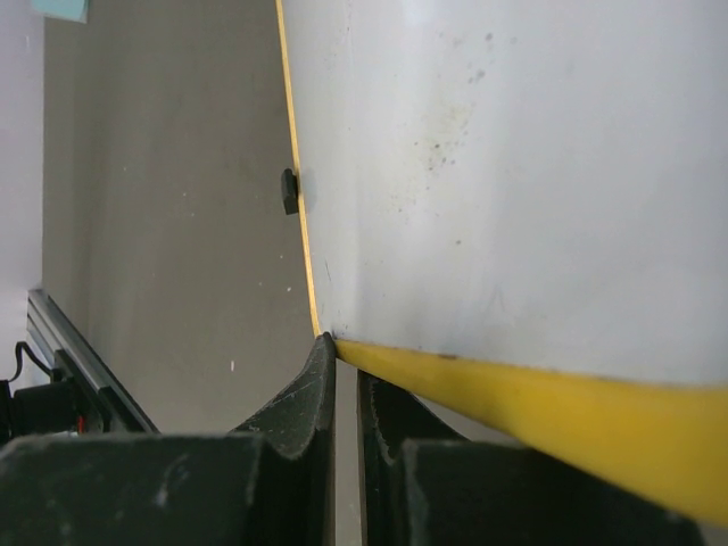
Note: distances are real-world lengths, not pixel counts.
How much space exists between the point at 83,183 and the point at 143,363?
0.248 metres

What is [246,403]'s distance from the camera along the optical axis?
31.5cm

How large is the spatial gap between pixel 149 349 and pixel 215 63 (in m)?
0.270

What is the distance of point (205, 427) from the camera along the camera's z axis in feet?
1.187

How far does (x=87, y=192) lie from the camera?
52.3cm

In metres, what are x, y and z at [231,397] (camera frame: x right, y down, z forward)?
(-0.098, 0.090, 0.329)

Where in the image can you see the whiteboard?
(512, 171)

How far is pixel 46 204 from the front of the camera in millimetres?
656

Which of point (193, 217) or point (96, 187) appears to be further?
point (96, 187)

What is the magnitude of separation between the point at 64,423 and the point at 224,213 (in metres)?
0.367

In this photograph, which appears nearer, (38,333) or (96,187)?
(96,187)

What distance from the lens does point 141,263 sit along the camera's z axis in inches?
16.79

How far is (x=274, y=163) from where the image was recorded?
0.898ft

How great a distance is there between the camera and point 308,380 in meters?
0.102

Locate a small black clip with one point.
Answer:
[289, 191]

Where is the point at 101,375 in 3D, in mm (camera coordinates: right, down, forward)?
(-296, 112, 499)

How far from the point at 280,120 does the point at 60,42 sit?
0.478m

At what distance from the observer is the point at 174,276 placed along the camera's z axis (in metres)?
0.379

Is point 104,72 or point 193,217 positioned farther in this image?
point 104,72
